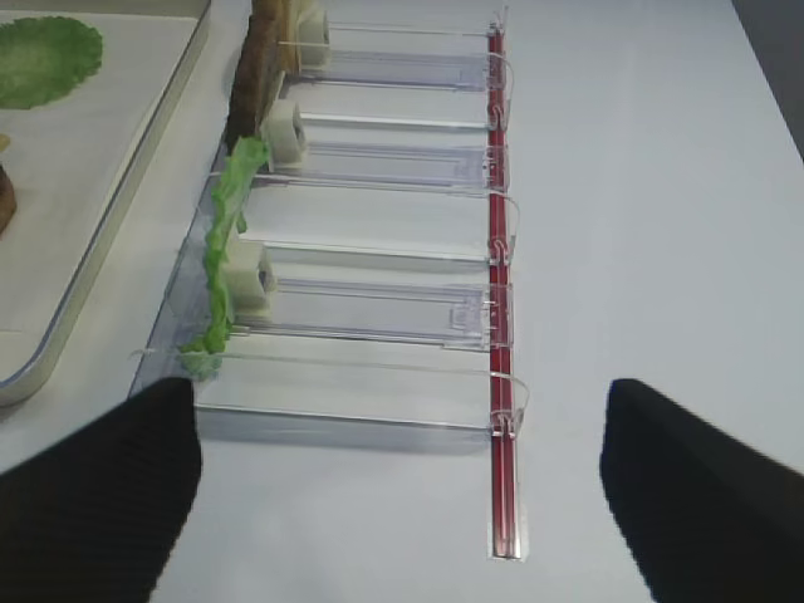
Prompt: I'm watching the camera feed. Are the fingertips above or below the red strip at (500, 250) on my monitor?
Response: below

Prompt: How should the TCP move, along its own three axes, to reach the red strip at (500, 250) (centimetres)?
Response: right: 6 cm, down: 5 cm and forward: 24 cm

